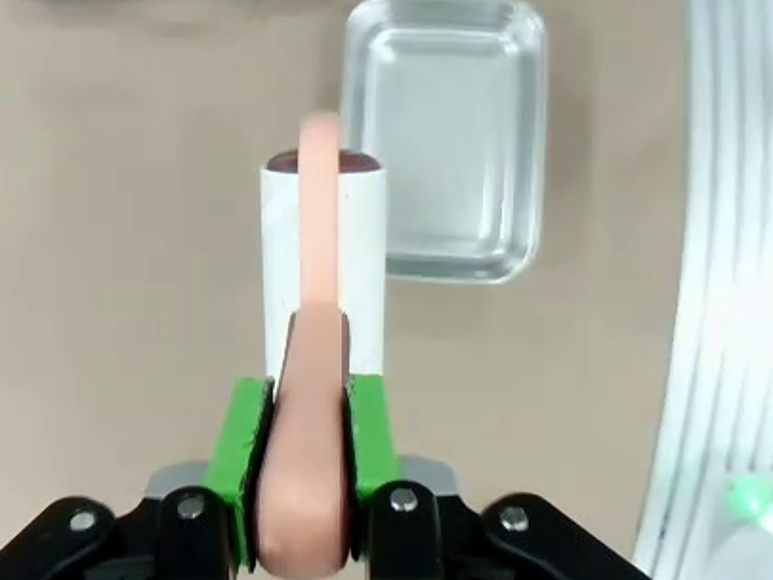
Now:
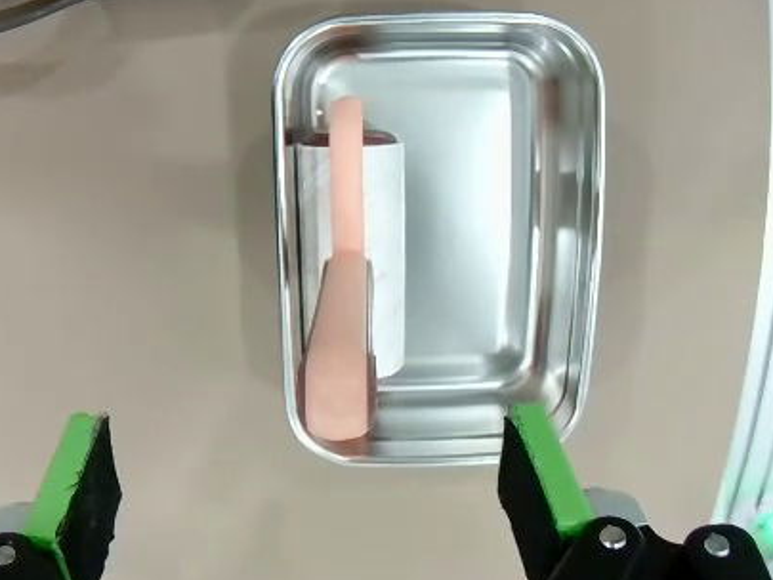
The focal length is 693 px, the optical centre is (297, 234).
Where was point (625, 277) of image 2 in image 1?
[575, 191]
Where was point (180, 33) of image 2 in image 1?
[293, 11]
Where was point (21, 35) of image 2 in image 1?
[190, 4]
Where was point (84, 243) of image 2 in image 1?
[213, 139]
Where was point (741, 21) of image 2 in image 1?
[659, 26]
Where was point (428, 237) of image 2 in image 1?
[440, 150]
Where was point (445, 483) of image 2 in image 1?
[445, 339]
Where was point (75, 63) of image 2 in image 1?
[224, 24]
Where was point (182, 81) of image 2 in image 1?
[291, 40]
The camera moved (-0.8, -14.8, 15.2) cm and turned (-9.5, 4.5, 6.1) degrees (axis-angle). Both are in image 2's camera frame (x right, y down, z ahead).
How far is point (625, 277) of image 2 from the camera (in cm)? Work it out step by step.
In image 1: (575, 191)
Lens distortion: too large to triangulate
Depth ≈ 31.4 cm
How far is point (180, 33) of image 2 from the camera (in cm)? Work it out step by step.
In image 1: (293, 11)
Lens distortion: too large to triangulate
Depth ≈ 30.6 cm
